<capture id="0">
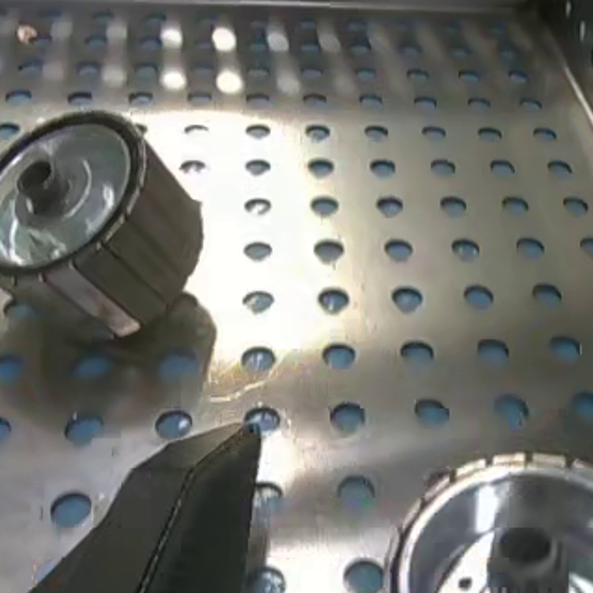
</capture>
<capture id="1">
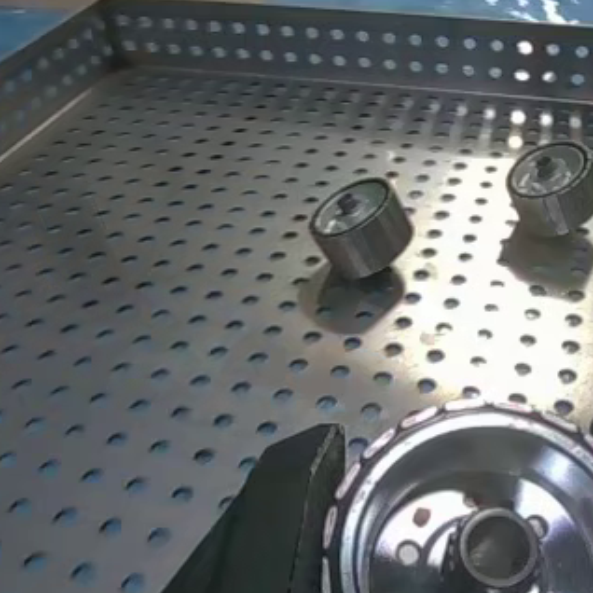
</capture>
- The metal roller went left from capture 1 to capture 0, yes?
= yes
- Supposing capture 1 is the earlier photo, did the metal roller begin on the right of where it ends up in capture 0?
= yes
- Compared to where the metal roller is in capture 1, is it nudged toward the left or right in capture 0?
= left
